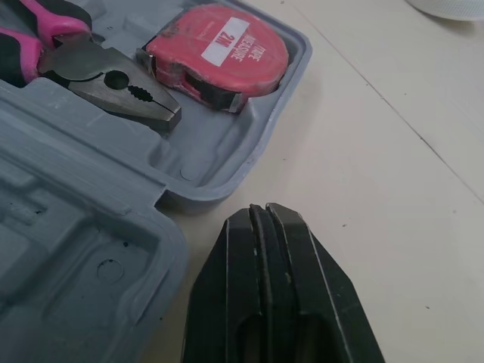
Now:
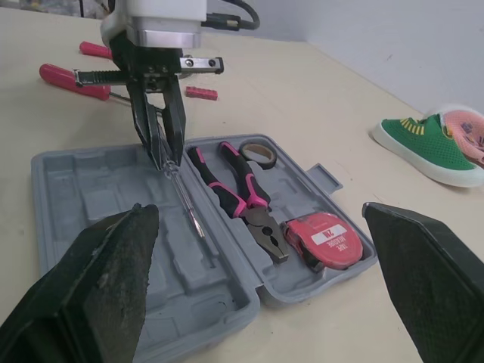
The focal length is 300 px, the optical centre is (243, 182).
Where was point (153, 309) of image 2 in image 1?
out of view
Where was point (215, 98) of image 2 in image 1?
out of view
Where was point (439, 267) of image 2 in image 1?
on the gripper
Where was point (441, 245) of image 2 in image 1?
on the gripper
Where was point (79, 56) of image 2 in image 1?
out of view
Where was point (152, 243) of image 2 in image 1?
on the gripper
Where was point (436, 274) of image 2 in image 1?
on the gripper
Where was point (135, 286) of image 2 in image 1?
on the gripper
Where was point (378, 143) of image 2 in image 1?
out of view
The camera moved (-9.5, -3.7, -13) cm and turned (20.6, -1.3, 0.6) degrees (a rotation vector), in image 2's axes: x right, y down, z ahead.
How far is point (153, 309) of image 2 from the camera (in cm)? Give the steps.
In image 1: out of view, so can't triangulate
Depth by eye: about 18.4 cm
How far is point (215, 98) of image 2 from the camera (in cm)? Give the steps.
In image 1: out of view, so can't triangulate
Depth by eye: about 45.4 cm
